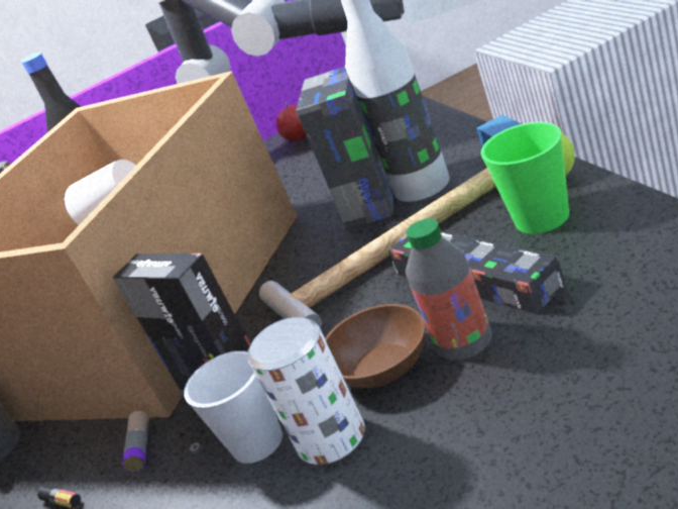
Which is at less depth: the battery @ (59, 497) or the can @ (307, 390)? -> the can
camera to the box @ (181, 310) distance pls
No need to be exact. -> 82 cm
Tell me the distance from the viewpoint to the spot at pixel (78, 342). No need to be exact. -> 91 cm
What is the distance between the camera and the spot at pixel (23, 242)? No need to be exact. -> 111 cm
Compute the depth of the spot at pixel (514, 37) in camera coordinates. No need to be exact. -> 233 cm
